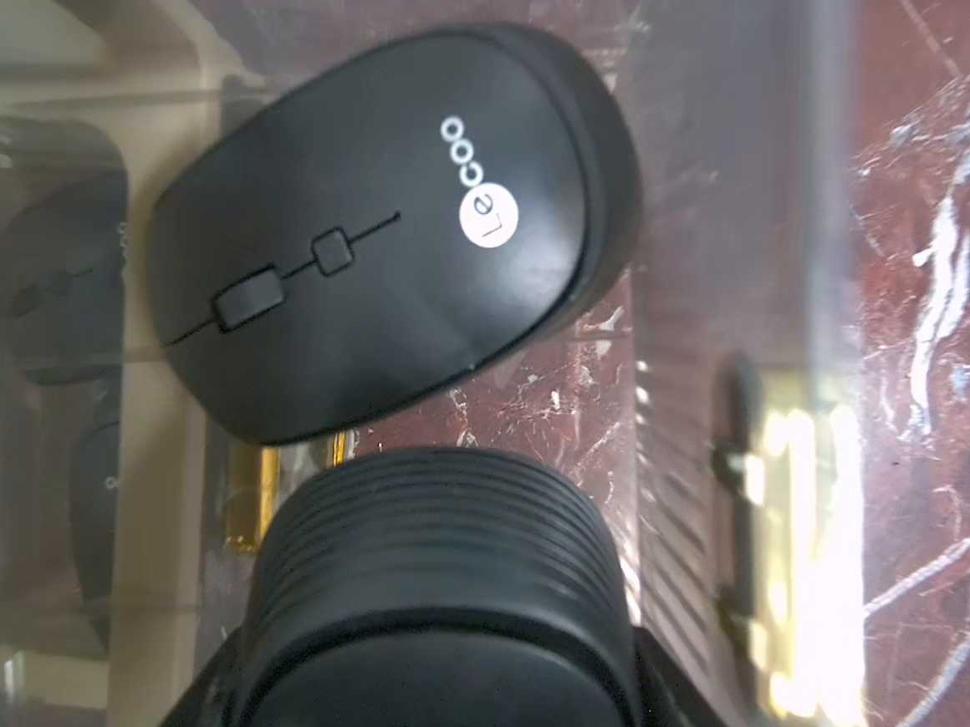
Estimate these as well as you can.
> distance from camera to the dark grey oval computer mouse located at [410, 221]?
(A) 9 cm
(B) 20 cm
(C) 2 cm
(D) 4 cm
A
> Is the breadth of the dark grey oval computer mouse located at [410, 221] smaller than 14 cm?
(A) No
(B) Yes
B
> length the dark grey oval computer mouse located at [410, 221] please
(A) 10 cm
(B) 19 cm
A
